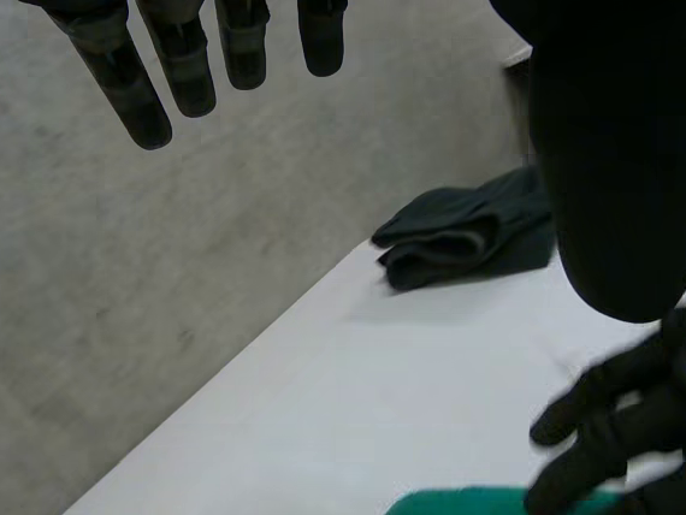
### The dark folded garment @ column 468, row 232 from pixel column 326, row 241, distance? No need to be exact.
42 cm.

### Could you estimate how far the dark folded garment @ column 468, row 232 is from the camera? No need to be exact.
53 cm.

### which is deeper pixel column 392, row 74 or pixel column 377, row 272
Pixel column 392, row 74.

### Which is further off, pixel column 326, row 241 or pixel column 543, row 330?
Pixel column 326, row 241.

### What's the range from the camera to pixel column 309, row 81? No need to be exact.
94 cm.

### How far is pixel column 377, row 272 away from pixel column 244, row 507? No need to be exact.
43 cm.

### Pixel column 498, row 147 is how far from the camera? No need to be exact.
149 cm.

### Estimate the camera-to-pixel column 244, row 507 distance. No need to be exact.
39 cm.

